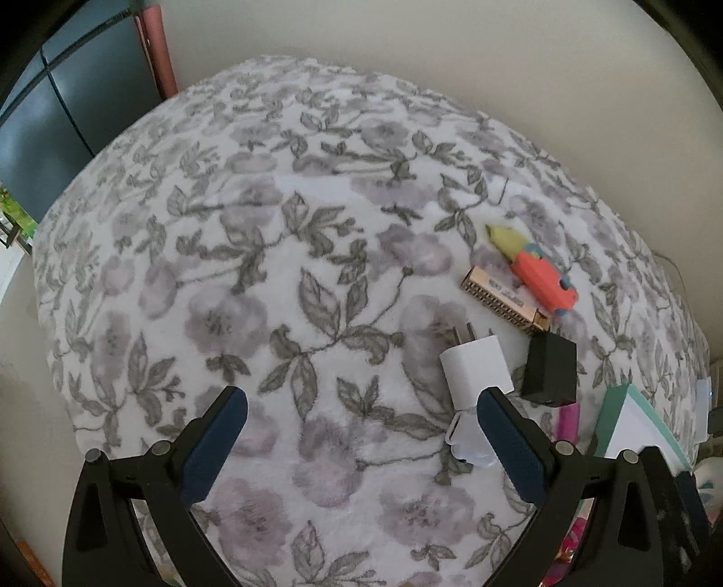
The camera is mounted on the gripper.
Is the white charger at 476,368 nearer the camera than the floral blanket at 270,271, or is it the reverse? The white charger
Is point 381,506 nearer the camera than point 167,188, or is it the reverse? Point 381,506
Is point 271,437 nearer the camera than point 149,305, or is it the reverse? Point 271,437
